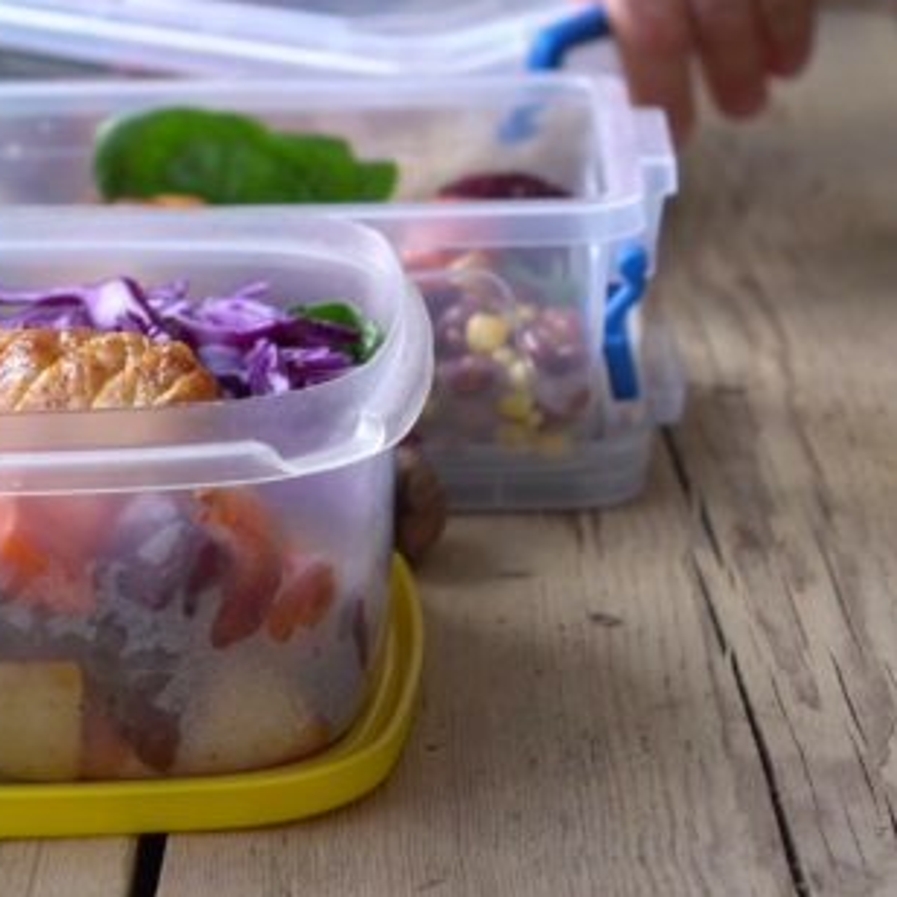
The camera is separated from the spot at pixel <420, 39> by 101.1 cm.
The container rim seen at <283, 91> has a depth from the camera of 91.5 cm.
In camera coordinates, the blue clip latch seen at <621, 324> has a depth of 81.8 cm.
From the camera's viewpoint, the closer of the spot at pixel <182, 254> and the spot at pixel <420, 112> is the spot at pixel <182, 254>.
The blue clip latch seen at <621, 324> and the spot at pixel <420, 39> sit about 21.0 cm from each other.
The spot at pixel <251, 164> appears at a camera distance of 86.9 cm.
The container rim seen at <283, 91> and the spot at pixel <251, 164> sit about 5.0 cm from each other.
